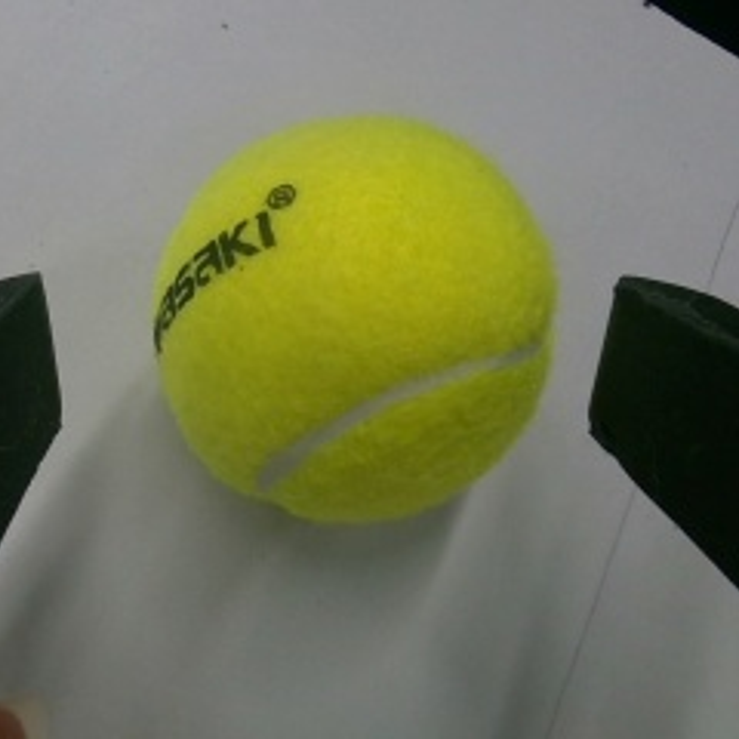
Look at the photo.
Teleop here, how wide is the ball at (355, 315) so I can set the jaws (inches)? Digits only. 2.3
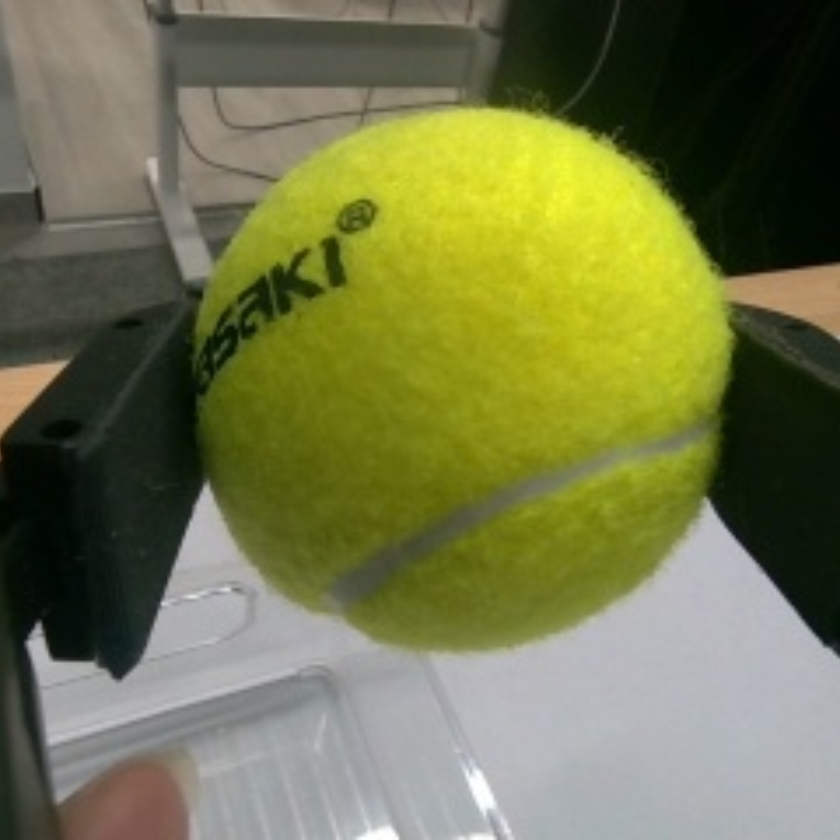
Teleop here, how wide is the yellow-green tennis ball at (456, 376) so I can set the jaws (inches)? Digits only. 2.1
